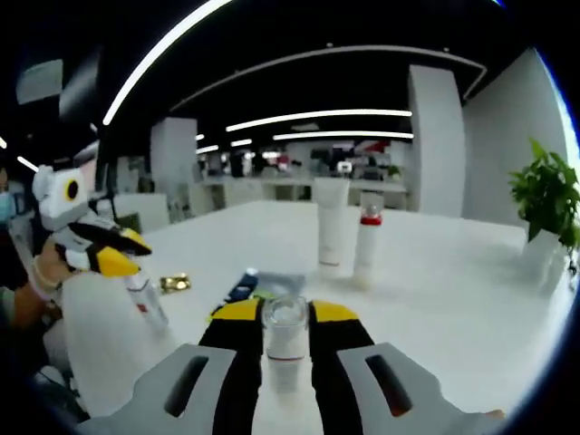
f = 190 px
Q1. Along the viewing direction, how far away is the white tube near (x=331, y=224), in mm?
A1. 327 mm

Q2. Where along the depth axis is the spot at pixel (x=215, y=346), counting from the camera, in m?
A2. 0.065 m

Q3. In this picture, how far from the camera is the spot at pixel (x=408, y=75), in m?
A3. 1.875 m

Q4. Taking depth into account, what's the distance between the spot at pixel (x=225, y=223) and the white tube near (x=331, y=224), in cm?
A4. 56.9 cm

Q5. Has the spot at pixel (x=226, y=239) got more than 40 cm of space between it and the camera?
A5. Yes

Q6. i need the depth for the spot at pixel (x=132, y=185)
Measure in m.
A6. 3.839 m

